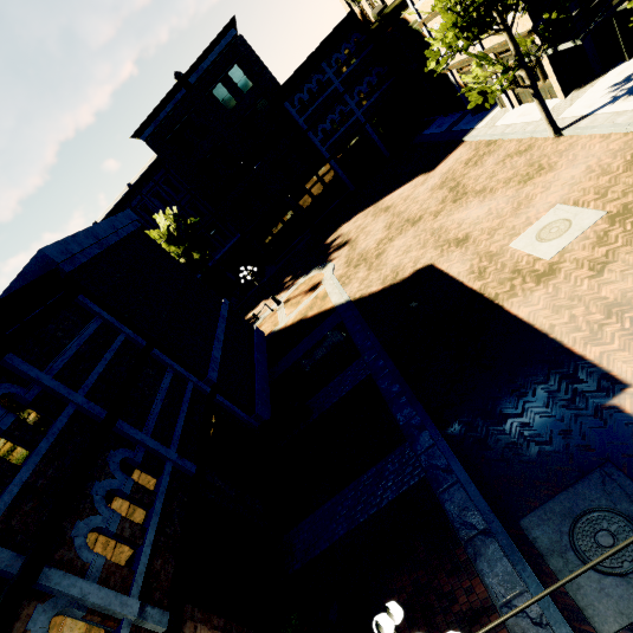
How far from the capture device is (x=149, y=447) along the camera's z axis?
32.0 ft

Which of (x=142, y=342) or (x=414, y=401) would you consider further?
(x=142, y=342)

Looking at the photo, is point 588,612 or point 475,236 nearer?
point 588,612

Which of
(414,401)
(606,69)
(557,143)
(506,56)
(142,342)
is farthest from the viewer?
(506,56)

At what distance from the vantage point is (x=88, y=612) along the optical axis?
20.1ft

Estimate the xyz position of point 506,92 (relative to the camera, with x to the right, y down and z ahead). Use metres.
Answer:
(10.17, -11.83, 20.99)

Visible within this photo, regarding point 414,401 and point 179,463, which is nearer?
point 179,463

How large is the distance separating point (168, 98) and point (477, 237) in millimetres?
26793

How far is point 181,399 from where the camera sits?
41.3 ft

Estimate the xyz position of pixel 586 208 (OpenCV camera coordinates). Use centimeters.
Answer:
(847, -332, 1210)

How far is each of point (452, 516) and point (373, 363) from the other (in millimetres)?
6609

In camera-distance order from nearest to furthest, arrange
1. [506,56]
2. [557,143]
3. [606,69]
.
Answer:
[557,143], [606,69], [506,56]

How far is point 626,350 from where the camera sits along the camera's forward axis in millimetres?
8140

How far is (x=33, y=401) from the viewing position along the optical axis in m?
8.29

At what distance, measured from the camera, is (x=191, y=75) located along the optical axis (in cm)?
3007

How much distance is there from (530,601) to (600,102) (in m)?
19.5

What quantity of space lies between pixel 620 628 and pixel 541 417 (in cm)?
392

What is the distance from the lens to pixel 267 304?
96.1 feet

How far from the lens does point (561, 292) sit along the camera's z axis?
10.5 m

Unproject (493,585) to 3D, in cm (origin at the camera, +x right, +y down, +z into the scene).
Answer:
(326, 496, 664)

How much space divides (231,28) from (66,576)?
3457 cm

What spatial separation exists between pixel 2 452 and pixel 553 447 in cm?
1104

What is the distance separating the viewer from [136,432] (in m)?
9.73
